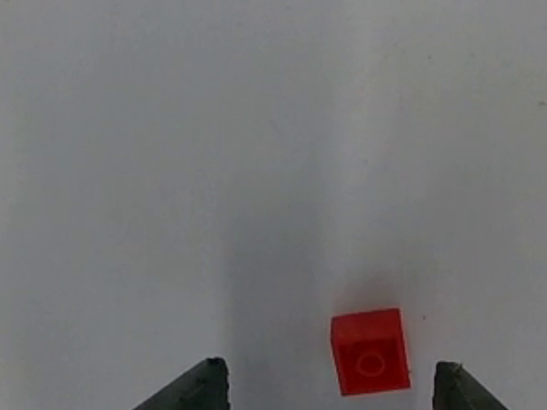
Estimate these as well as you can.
- the red lego near (368, 337) depth: 16cm.
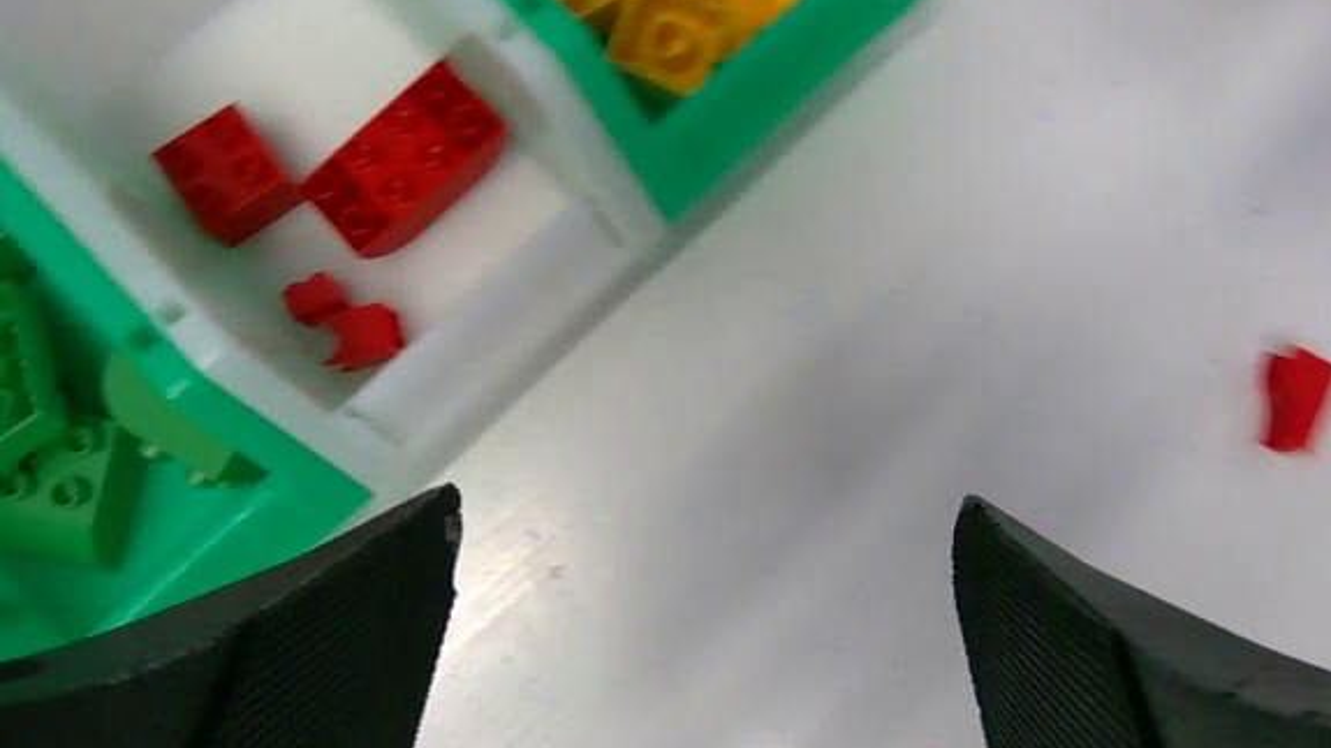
- the red plastic brick near (424, 151) depth: 29cm.
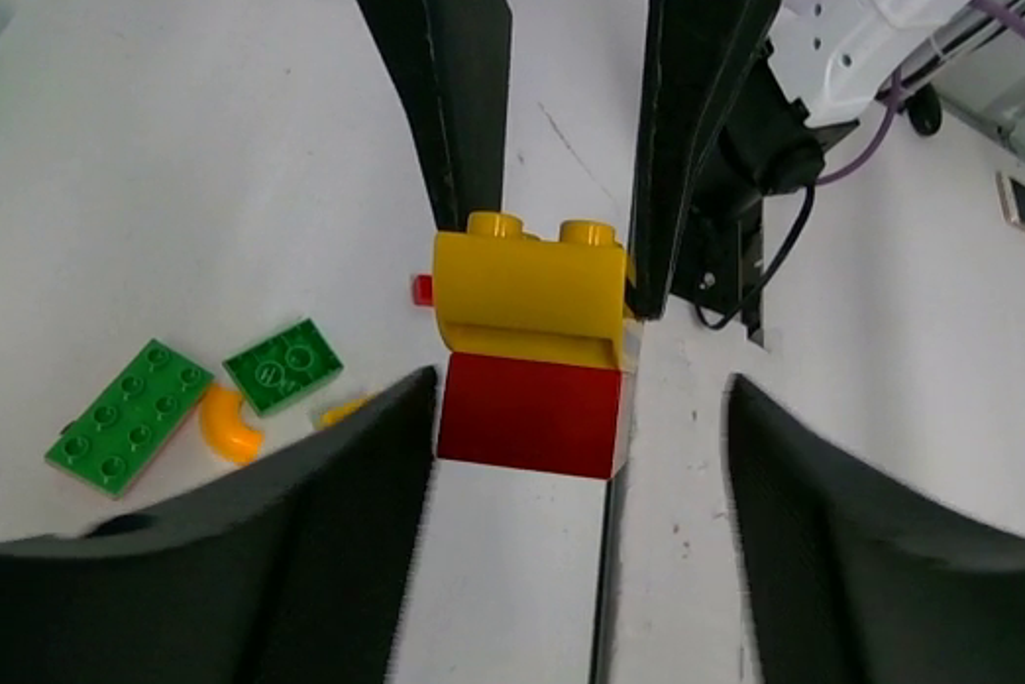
- the square green brick near (293, 362) depth: 38cm.
